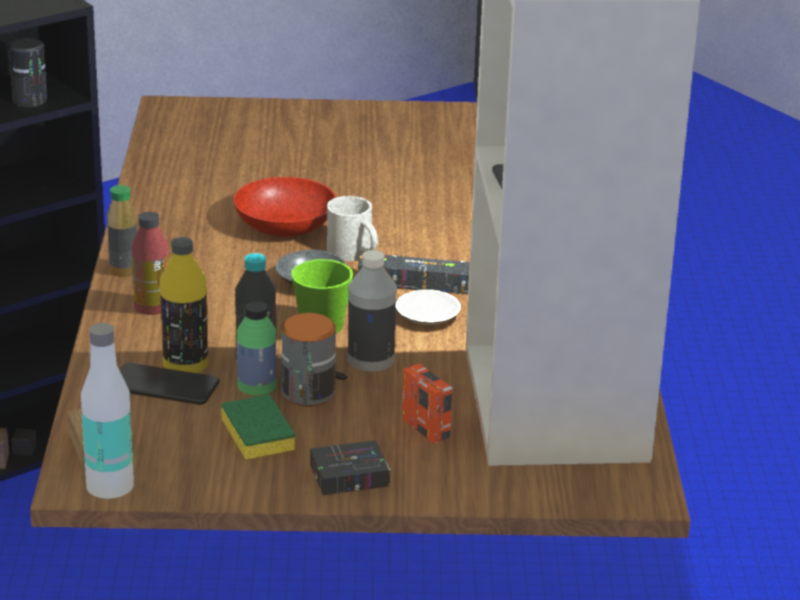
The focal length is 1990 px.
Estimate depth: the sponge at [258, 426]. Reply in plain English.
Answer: Somewhere near 2.63 meters.
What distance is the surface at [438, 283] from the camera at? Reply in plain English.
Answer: Somewhere near 3.01 meters.
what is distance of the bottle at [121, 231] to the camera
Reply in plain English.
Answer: It's 3.00 meters away.
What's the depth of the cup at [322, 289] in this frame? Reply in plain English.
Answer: Around 2.84 meters.
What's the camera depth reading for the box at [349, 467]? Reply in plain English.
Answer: Estimated at 2.55 meters.
